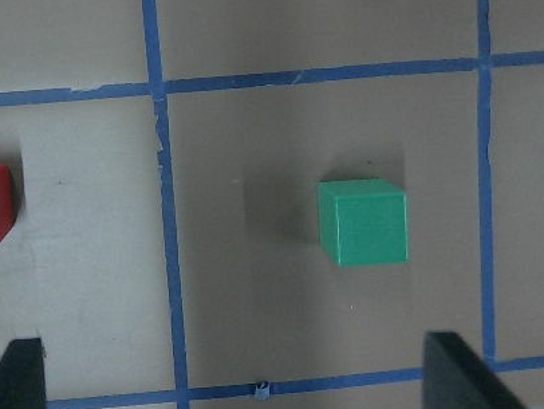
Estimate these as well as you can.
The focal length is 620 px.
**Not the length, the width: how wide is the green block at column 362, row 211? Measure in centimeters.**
Approximately 5.7 centimetres.

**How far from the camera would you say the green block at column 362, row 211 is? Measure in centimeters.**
Roughly 40.5 centimetres.

